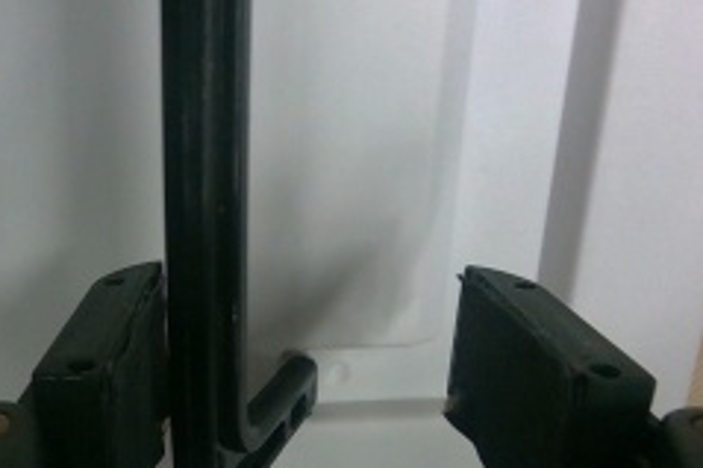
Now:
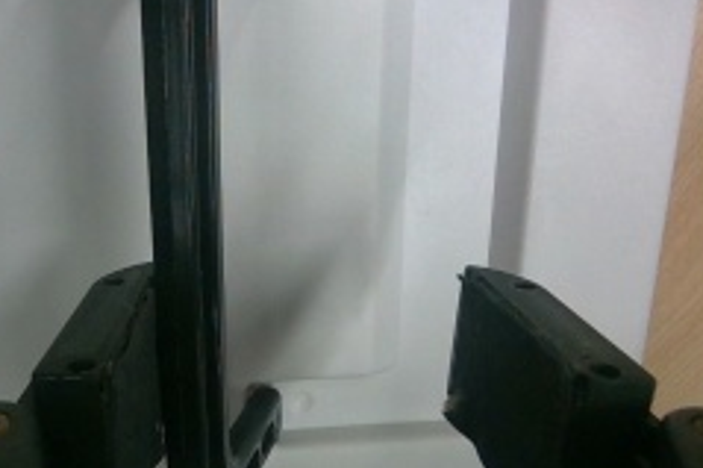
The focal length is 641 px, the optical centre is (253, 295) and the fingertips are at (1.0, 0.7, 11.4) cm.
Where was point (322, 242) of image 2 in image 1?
[366, 209]
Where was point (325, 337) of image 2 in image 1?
[365, 304]
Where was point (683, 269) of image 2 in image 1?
out of view
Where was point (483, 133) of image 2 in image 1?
[550, 83]
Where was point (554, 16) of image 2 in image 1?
out of view
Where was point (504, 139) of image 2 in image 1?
[572, 91]
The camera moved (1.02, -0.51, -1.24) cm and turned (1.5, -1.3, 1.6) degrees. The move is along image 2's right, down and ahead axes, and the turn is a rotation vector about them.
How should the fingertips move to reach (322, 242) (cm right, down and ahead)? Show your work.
Same point in image 1: (366, 209)
Lens distortion: small
With the camera's turn undone = (366, 209) rotated by (-1.5, 1.3, -1.6) degrees = (378, 222)
Disparity in x = 378 - 322 = 56 px
Pixels from centre = 378 - 253 = 125 px
Depth = (focal length * move right - pixels from centre * move ahead) / disparity = (641 * 1.02 - 125 * (-1.24)) / 56 = (653.82 - (-155)) / 56 = 808.82 / 56 = 14.4 cm
Right of the camera = (x - centre x) * depth / focal length = (322 - 253) * 14.4 / 641 = 1.6 cm
Down from the camera = (y - centre y) * depth / focal length = (242 - 295) * 14.4 / 641 = -1.2 cm
From the fingertips = (right, down, depth) - fingertips = (1.6, -1.2, 14.4) - (1.0, 0.7, 11.4) = (0.6, -1.9, 3.0) cm
If I closed now, would that point be between the fingertips? no
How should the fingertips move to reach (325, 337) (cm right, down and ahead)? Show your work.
Same point in image 1: (365, 304)
Lens distortion: small
With the camera's turn undone = (365, 304) rotated by (-1.5, 1.3, -1.6) degrees = (381, 318)
Disparity in x = 381 - 325 = 56 px
Pixels from centre = 381 - 253 = 128 px
Depth = (focal length * move right - pixels from centre * move ahead) / disparity = (641 * 1.02 - 128 * (-1.24)) / 56 = (653.82 - (-158.72)) / 56 = 812.54 / 56 = 14.5 cm
Right of the camera = (x - centre x) * depth / focal length = (325 - 253) * 14.5 / 641 = 1.6 cm
Down from the camera = (y - centre y) * depth / focal length = (337 - 295) * 14.5 / 641 = 1.0 cm
From the fingertips = (right, down, depth) - fingertips = (1.6, 1.0, 14.5) - (1.0, 0.7, 11.4) = (0.6, 0.3, 3.1) cm
If I closed now, would that point be between the fingertips? no
